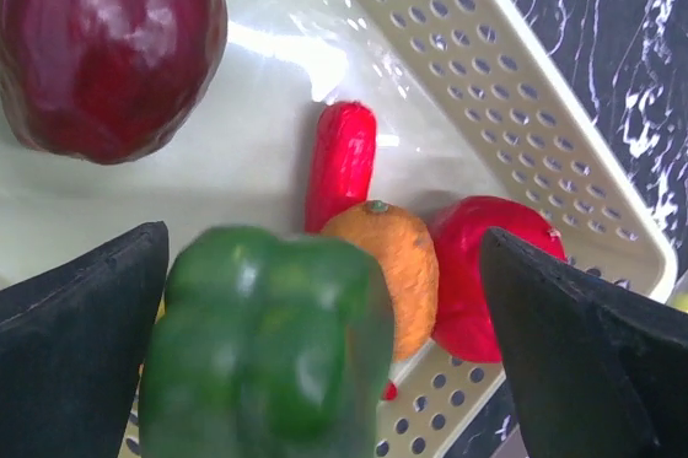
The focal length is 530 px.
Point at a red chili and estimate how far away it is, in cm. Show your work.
Position in the image: (339, 161)
Edges: (335, 215), (351, 101)
Size in the image = √((351 - 335)² + (215 - 101)²) = 115 px
True size ≈ 4.9 cm
Distance from the camera = focal length × true size / size in the image = 530 × 4.9 / 115 = 22.6 cm
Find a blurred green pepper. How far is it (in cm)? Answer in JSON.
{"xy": [267, 344], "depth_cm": 10.8}
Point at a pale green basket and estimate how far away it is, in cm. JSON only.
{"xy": [506, 81], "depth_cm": 21.3}
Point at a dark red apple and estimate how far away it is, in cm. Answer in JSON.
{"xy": [107, 20], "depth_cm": 14.8}
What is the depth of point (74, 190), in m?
0.22
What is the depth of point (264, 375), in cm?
10.5
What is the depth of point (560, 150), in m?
0.22
